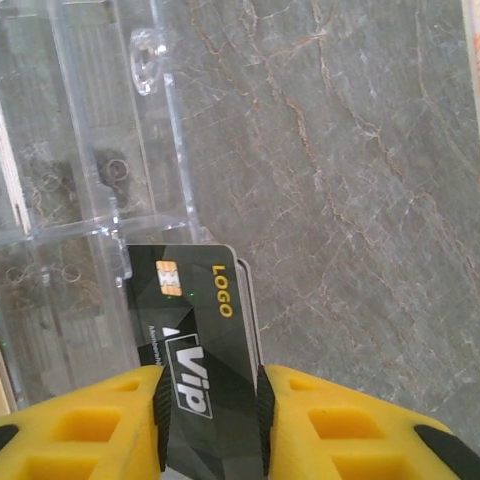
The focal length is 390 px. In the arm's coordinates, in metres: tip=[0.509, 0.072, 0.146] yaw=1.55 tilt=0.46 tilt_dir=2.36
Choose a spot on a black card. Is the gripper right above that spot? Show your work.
Black card: at (190, 310)
Spot straight below the gripper: (186, 342)
Offset right in the image ≈ 0.002 m
Offset up in the image ≈ 0.010 m
Image right, in the arm's axes = (cos(yaw), sin(yaw)) = (cos(1.55), sin(1.55)) = (0.021, 1.000)
Image up, in the arm's axes = (-sin(yaw), cos(yaw)) = (-1.000, 0.021)
Move = offset right * image right + offset up * image up = 0.002 * (0.021, 1.000) + 0.010 * (-1.000, 0.021) = (-0.010, 0.002) m
Goal = tip + move = (0.509, 0.072) + (-0.010, 0.002) = (0.499, 0.074) m
Distance to move = sqrt((-0.010)^2 + 0.002^2) = 0.010 m
Lined up (within 0.02 m)? 0.010 < 0.02, so yes
